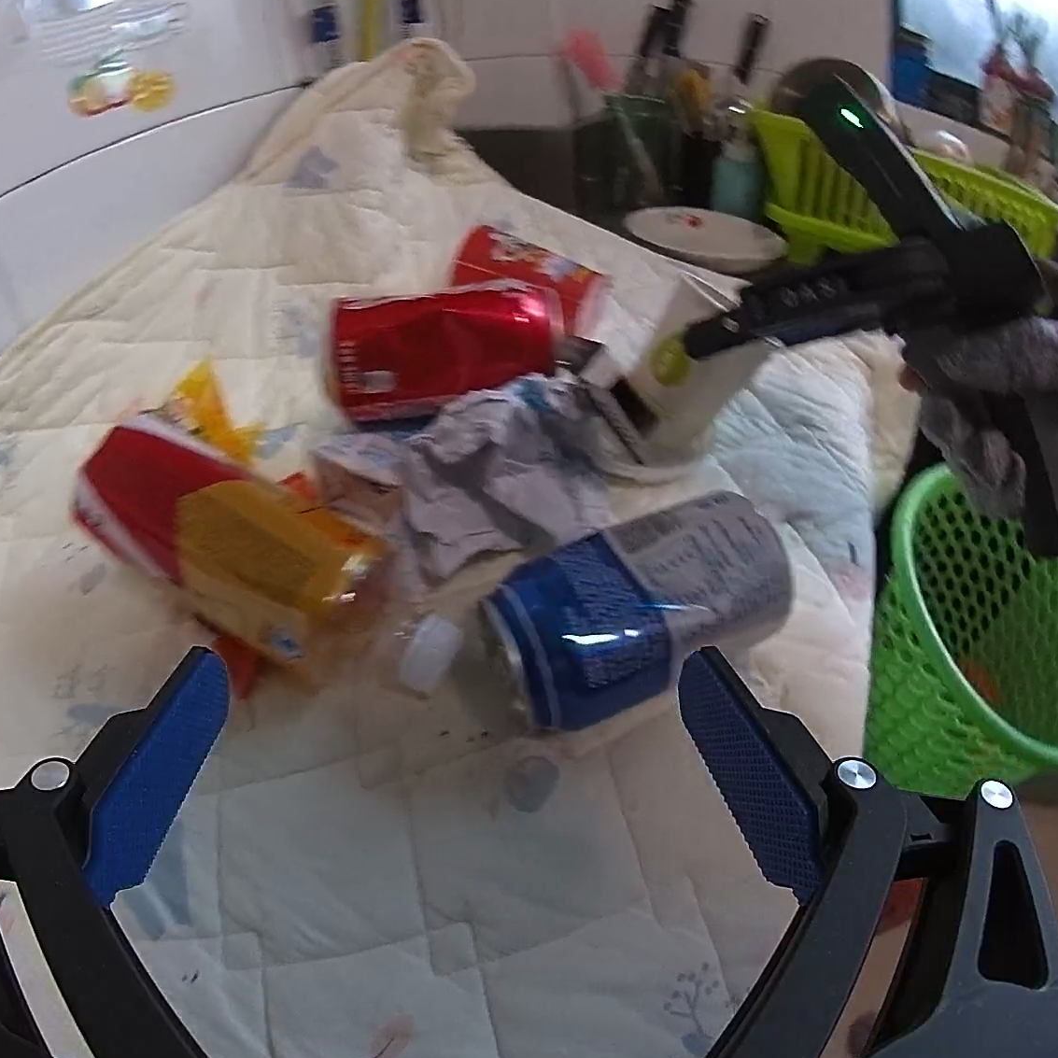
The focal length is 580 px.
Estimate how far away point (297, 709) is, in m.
0.228
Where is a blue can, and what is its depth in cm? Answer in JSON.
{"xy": [593, 628], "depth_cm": 17.6}
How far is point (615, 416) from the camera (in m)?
0.228
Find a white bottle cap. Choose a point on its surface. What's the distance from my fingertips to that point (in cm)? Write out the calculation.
Where the fingertips would meet: at (454, 642), depth: about 13.1 cm
White bottle cap: at (428, 657), depth: about 21.0 cm
Ahead = object depth - fingertip depth = 21.0 - 13.1 = 7.9 cm
Right of the fingertips: about -1.0 cm
Down from the fingertips: about 2.7 cm
Distance = sqrt(ahead^2 + right^2 + down^2) = sqrt(7.9^2 + (-1.0)^2 + 2.7^2) = 8.4 cm
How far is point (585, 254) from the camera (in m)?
0.512
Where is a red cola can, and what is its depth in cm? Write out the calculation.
Position in the image: (402, 359)
Edge pixels: (327, 365), (563, 333)
Span in the image = sqrt((563 - 327)^2 + (365 - 333)^2) = 238 px
Physical span: about 11.0 cm
Distance = focal length * physical span / span in the image = 580 * 11.0 / 238 = 26.8 cm
